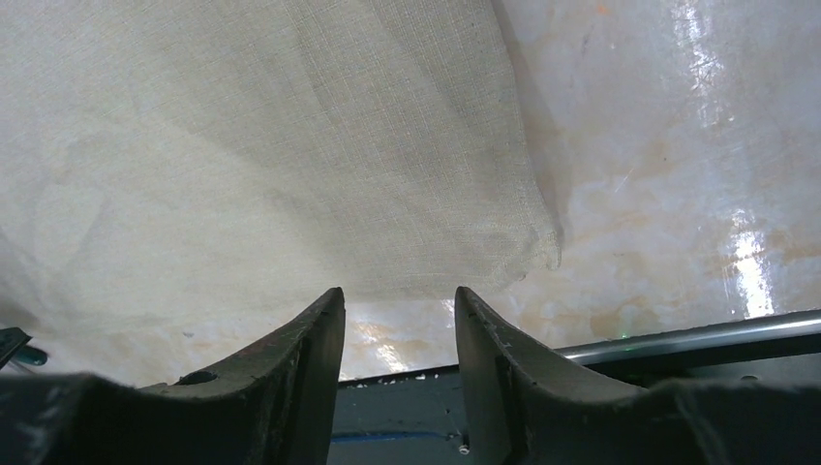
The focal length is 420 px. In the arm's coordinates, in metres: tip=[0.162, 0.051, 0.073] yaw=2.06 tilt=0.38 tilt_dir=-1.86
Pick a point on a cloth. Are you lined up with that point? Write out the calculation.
Cloth: pixel (266, 152)
Spot straight below the gripper: (438, 205)
Gap right in the image ≈ -0.087 m
Gap up in the image ≈ 0.018 m
Image right, in the arm's axes = (cos(yaw), sin(yaw)) = (cos(2.06), sin(2.06)) = (-0.470, 0.883)
Image up, in the arm's axes = (-sin(yaw), cos(yaw)) = (-0.883, -0.470)
Move = gap right × image right + gap up × image up = -0.087 × (-0.470, 0.883) + 0.018 × (-0.883, -0.470) = (0.025, -0.085) m
New position = tip + move = (0.162, 0.051) + (0.025, -0.085) = (0.187, -0.034) m
Distance to move = √(0.025² + (-0.085)²) = 0.089 m
Lined up (within 0.02 m)? 0.089 ≥ 0.02, so no
